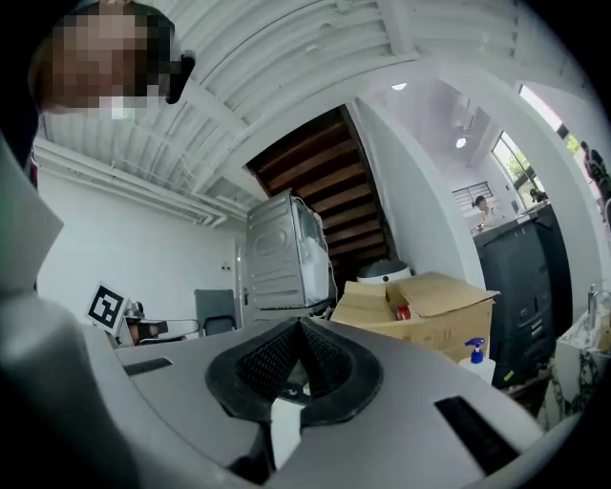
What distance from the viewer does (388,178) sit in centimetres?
129.5

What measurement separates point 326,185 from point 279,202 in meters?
0.850

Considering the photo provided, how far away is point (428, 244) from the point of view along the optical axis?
0.799 meters

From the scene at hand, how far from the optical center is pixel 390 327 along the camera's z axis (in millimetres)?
351

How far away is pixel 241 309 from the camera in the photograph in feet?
7.514

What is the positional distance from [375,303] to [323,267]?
0.447 m

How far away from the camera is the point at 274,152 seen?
1.538 meters

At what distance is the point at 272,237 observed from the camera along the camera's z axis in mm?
1029

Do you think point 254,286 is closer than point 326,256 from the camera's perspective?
Yes

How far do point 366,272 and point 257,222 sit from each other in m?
1.089

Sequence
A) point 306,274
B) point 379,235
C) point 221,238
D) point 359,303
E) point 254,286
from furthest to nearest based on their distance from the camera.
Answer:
point 221,238
point 379,235
point 254,286
point 306,274
point 359,303

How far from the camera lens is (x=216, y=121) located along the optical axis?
992 millimetres

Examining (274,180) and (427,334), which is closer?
(427,334)

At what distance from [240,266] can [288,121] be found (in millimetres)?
2404

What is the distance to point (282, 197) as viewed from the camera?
1063 millimetres

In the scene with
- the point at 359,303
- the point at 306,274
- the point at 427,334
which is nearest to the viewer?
the point at 427,334

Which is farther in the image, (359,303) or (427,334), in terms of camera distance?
(359,303)

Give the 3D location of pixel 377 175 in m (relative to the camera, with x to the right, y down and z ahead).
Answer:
(0.947, -0.900, 1.648)

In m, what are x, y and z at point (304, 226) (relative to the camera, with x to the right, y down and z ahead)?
(-0.003, -0.132, 1.056)

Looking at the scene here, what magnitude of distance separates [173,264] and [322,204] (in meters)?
2.284

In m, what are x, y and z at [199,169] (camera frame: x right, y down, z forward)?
(-1.394, -0.997, 1.535)

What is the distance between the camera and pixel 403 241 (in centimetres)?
152.6

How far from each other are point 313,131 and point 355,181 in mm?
777
